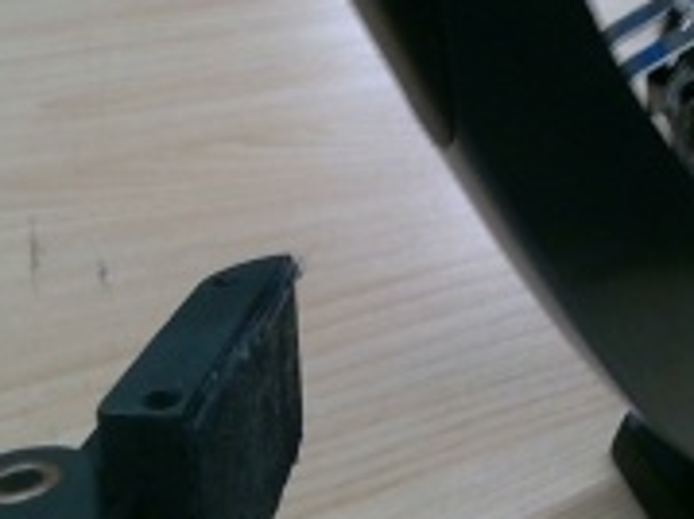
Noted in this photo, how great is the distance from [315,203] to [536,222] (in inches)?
8.38

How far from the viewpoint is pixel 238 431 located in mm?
82

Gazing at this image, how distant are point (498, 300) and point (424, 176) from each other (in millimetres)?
75

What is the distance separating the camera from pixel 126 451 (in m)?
0.073

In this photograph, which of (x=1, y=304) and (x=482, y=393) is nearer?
(x=482, y=393)

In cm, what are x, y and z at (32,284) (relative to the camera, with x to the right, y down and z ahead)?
(-10.2, 0.8, 29.0)

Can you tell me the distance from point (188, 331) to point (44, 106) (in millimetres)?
317

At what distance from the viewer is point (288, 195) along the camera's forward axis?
327 millimetres

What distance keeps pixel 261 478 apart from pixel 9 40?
0.385m

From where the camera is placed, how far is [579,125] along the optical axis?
0.349 feet

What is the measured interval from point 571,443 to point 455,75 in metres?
0.164

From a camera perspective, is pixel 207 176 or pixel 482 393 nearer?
pixel 482 393

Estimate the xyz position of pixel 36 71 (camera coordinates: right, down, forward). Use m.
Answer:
(-0.138, -0.084, 0.397)

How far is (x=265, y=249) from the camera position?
302 mm

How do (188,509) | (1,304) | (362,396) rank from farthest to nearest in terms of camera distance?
(1,304) → (362,396) → (188,509)

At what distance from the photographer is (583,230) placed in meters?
0.116

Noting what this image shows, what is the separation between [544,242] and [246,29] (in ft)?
1.133

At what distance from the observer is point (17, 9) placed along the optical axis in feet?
1.462

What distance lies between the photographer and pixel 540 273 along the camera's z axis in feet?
0.399

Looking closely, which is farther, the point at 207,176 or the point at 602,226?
the point at 207,176

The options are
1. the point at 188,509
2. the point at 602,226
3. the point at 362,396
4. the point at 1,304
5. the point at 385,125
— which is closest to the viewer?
the point at 188,509

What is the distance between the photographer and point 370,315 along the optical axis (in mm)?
277

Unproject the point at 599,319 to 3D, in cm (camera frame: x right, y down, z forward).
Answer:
(4.0, 0.9, 12.9)
